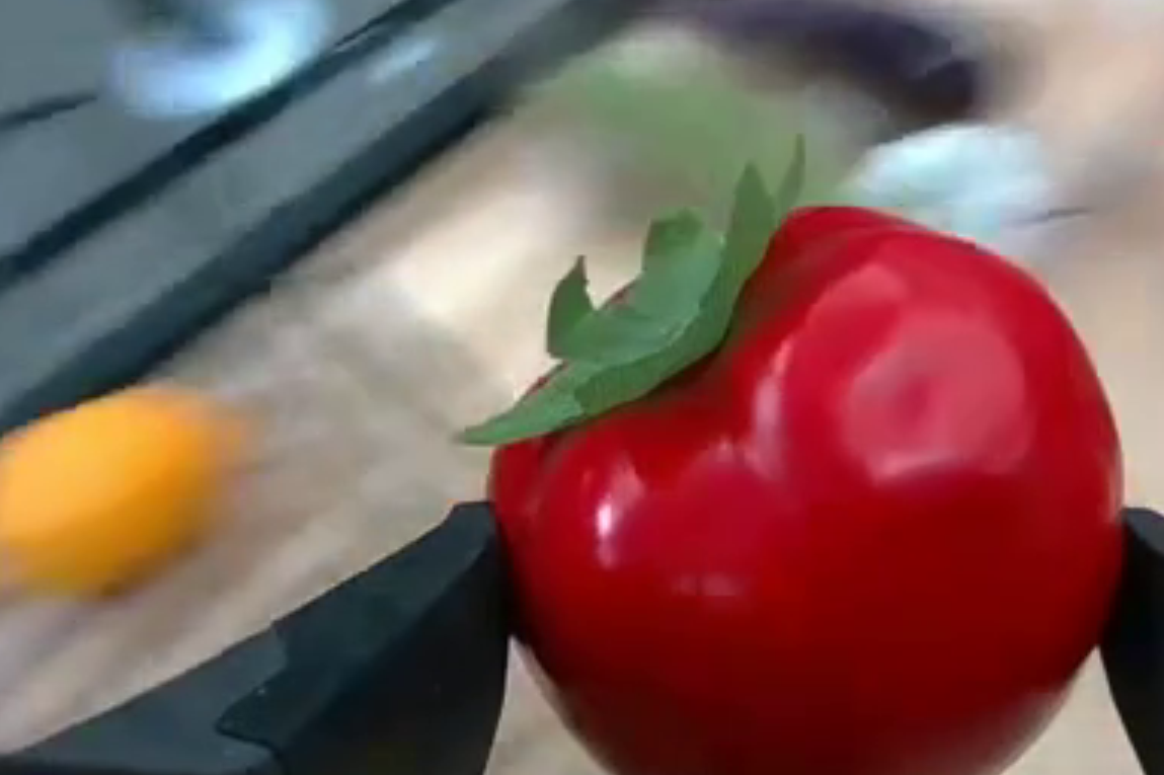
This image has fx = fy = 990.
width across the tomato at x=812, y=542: 60 mm
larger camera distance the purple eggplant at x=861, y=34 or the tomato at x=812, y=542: the purple eggplant
